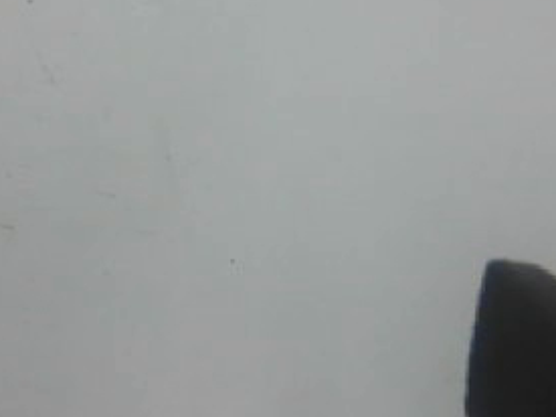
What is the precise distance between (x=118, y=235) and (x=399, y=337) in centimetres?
11.8

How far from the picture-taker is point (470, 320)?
41.1 cm

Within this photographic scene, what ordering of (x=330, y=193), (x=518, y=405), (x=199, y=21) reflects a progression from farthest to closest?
(x=199, y=21) → (x=330, y=193) → (x=518, y=405)

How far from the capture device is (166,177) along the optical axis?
43.6 cm

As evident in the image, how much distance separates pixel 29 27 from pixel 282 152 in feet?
0.461

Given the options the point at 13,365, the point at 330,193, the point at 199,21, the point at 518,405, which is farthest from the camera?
the point at 199,21

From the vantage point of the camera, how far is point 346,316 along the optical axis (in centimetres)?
40.7

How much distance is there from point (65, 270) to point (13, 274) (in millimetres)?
21

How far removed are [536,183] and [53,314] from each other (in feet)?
0.700

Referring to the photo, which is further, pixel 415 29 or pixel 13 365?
pixel 415 29

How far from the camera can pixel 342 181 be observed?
44.4cm

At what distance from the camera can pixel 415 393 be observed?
39.2 cm

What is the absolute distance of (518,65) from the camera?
49.2 centimetres

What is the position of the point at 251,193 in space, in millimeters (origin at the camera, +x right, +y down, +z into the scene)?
(-11, -6, 435)

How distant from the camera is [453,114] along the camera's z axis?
18.55 inches

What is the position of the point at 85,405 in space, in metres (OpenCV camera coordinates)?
(-0.070, 0.071, 0.376)

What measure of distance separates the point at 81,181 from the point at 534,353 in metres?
0.341

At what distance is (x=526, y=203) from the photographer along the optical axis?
446 millimetres

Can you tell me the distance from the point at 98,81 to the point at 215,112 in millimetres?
57

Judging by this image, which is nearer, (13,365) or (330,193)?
(13,365)

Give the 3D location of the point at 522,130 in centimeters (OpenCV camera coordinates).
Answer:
(11.0, -3.6, 47.0)

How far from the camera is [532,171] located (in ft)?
1.498
